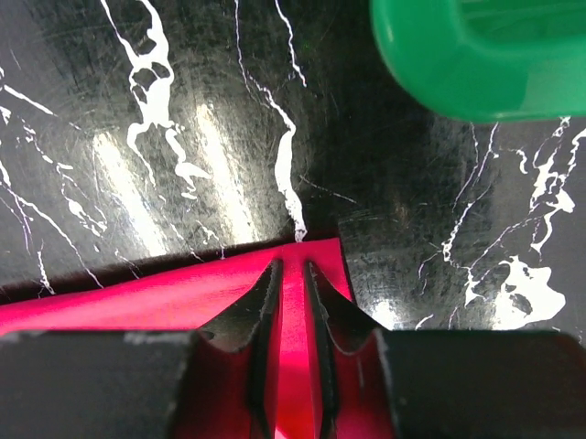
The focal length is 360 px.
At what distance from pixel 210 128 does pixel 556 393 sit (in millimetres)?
120

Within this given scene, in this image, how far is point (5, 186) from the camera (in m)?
0.15

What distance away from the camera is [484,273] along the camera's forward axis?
0.478 ft

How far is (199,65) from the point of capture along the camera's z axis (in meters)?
0.12

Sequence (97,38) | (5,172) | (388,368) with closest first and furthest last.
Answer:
1. (388,368)
2. (97,38)
3. (5,172)

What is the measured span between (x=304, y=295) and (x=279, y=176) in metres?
0.05

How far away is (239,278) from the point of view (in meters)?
0.15

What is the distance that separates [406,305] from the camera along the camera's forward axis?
16.0 centimetres

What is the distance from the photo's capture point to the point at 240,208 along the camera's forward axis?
14.3 cm

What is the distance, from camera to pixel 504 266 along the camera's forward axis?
143mm

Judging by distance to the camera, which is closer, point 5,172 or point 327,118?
point 327,118

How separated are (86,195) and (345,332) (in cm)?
12.5

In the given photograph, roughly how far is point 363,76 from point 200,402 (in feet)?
0.34

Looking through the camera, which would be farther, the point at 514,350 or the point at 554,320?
the point at 554,320

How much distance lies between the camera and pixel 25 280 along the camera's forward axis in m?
0.18

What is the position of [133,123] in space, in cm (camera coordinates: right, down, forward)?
(-5.9, -3.6, 12.9)

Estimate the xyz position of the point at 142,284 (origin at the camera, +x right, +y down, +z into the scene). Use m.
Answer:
(-0.072, 0.029, 0.165)
